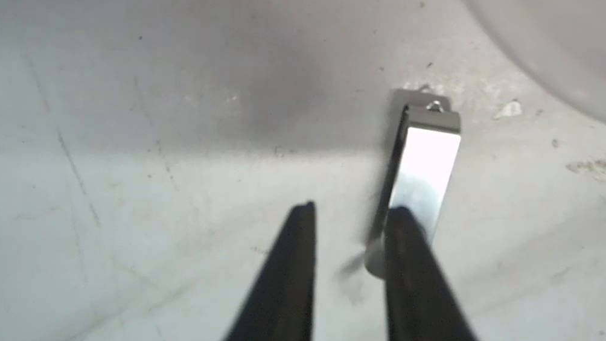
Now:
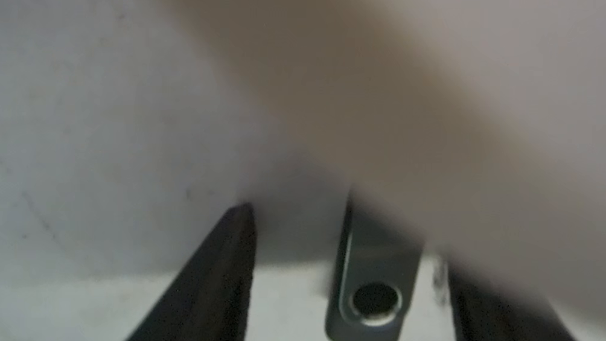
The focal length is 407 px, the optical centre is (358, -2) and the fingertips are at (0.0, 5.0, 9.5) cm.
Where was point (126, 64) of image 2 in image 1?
[250, 48]
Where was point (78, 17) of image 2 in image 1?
[224, 13]
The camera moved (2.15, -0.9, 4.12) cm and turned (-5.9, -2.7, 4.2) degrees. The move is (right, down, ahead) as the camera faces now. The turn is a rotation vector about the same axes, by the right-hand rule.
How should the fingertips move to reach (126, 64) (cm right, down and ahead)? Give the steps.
Match in image 1: (250, 48)
Lens distortion: small
Corrected for the turn = (250, 48) rotated by (5.9, 2.7, -4.2) degrees = (273, 12)
Disparity in x = 273 - 126 = 147 px
Pixels from centre = 273 - 358 = -85 px
Depth = (focal length * move right - pixels from centre * move ahead) / disparity = (407 * 2.15 - (-85) * 4.12) / 147 = (875.05 - (-350.2)) / 147 = 1225.25 / 147 = 8.3 cm
Right of the camera = (x - centre x) * depth / focal length = (126 - 358) * 8.3 / 407 = -4.7 cm
Down from the camera = (y - centre y) * depth / focal length = (64 - (-2)) * 8.3 / 407 = 1.3 cm
From the fingertips = (right, down, depth) - fingertips = (-4.7, 1.3, 8.3) - (0.0, 5.0, 9.5) = (-4.7, -3.7, -1.2) cm
Between the fingers? no
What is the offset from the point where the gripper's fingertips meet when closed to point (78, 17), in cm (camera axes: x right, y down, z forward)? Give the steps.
Match in image 1: (224, 13)
Lens distortion: small
Corrected for the turn = (224, 13) rotated by (5.9, 2.7, -4.2) degrees = (245, -20)
Disparity in x = 245 - 78 = 167 px
Pixels from centre = 245 - 358 = -113 px
Depth = (focal length * move right - pixels from centre * move ahead) / disparity = (407 * 2.15 - (-113) * 4.12) / 167 = (875.05 - (-465.56)) / 167 = 1340.61 / 167 = 8.0 cm
Right of the camera = (x - centre x) * depth / focal length = (78 - 358) * 8.0 / 407 = -5.5 cm
Down from the camera = (y - centre y) * depth / focal length = (17 - (-2)) * 8.0 / 407 = 0.4 cm
From the fingertips = (right, down, depth) - fingertips = (-5.5, 0.4, 8.0) - (0.0, 5.0, 9.5) = (-5.5, -4.6, -1.5) cm
Between the fingers? no
